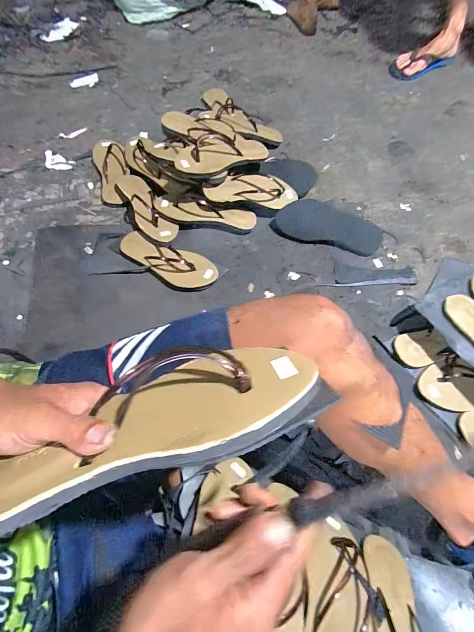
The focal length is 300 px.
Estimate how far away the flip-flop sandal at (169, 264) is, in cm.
68.8
